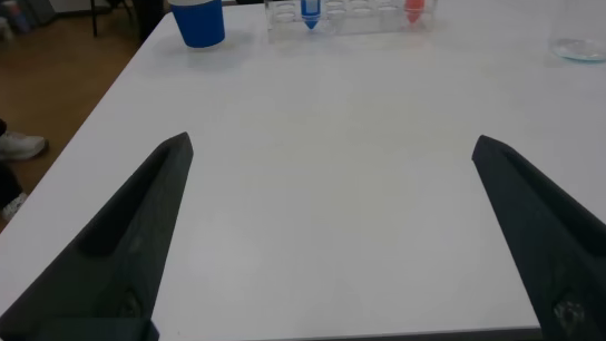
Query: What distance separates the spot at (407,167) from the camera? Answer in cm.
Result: Around 31.2cm.
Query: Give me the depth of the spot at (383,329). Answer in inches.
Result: Estimated at 8.4in.
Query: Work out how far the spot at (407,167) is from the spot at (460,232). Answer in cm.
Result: Just about 7.4cm.
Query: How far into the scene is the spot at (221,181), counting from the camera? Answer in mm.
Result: Roughly 315mm.
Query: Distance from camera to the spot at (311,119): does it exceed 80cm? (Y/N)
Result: N.
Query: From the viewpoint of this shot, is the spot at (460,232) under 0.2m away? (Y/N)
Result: N.
